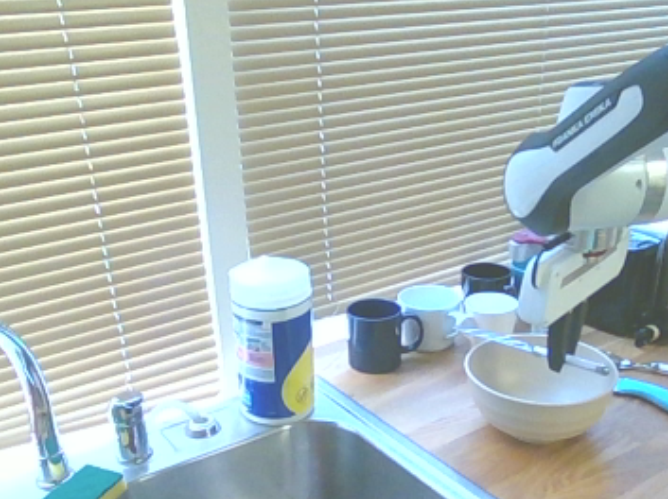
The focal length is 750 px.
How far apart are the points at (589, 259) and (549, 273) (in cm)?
7.2
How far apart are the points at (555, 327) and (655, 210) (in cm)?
22.6
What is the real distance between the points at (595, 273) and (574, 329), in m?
0.07
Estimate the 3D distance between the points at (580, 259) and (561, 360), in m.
0.14
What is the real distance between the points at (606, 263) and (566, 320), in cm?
8.7
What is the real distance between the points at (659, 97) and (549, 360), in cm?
45.2
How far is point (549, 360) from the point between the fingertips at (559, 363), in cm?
1.6
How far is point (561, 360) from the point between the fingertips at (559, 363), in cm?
2.1
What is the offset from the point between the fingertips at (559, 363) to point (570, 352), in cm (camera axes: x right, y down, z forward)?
1.0, -1.5, -1.3
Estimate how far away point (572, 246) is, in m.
0.83
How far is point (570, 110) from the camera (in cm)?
77.9
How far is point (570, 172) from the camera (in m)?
0.65
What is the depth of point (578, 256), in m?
0.84
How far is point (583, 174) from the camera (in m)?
0.64
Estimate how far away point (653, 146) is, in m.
0.58
